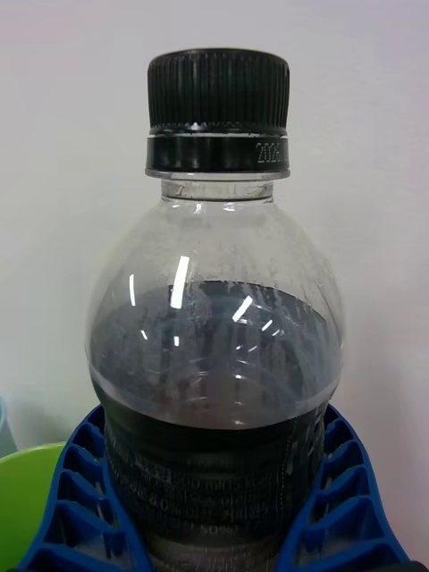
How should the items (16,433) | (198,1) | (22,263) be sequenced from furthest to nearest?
(16,433) > (22,263) > (198,1)

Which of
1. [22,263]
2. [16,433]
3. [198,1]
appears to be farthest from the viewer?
[16,433]

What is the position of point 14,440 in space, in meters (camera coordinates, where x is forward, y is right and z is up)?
(0.419, -0.237, -0.183)

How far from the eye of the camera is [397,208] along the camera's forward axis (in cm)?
24.2

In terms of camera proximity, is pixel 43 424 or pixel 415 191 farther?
pixel 43 424

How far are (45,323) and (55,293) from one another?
40 mm

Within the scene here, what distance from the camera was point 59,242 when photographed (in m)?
0.310

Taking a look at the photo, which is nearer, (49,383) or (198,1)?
(198,1)

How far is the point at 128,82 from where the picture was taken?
0.256m

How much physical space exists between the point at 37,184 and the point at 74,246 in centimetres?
5.9

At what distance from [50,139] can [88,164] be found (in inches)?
1.52

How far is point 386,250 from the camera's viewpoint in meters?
0.253

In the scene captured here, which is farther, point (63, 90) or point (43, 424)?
point (43, 424)

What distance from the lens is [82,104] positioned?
266 mm

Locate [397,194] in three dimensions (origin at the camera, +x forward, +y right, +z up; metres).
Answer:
(0.239, 0.128, 0.065)

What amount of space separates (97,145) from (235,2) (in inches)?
5.42

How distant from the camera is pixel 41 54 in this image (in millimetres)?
266

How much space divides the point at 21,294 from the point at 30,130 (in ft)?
0.502

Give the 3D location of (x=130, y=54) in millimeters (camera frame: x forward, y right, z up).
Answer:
(252, -58, 169)

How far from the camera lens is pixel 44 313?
34.3 centimetres

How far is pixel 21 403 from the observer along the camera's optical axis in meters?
0.410

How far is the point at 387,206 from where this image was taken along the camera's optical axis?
0.798ft
